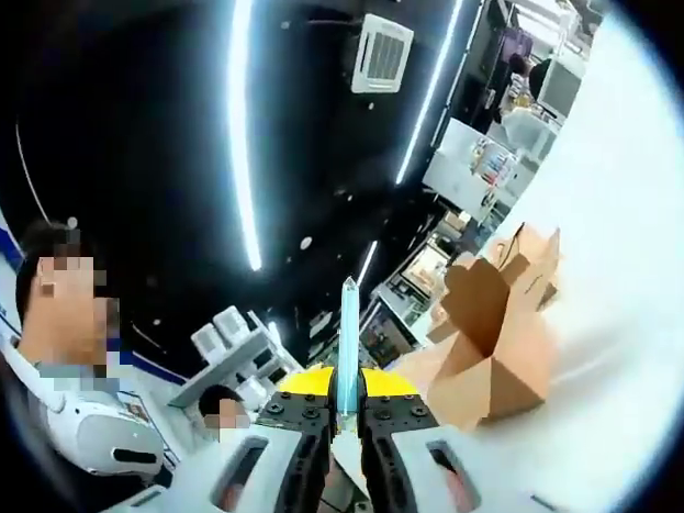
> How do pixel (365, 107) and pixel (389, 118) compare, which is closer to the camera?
pixel (365, 107)
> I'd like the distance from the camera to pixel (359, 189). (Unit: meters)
3.62 m
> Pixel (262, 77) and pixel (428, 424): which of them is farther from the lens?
pixel (262, 77)
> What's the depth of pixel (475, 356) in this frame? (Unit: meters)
0.23 m
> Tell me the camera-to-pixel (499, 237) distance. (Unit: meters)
0.82 m
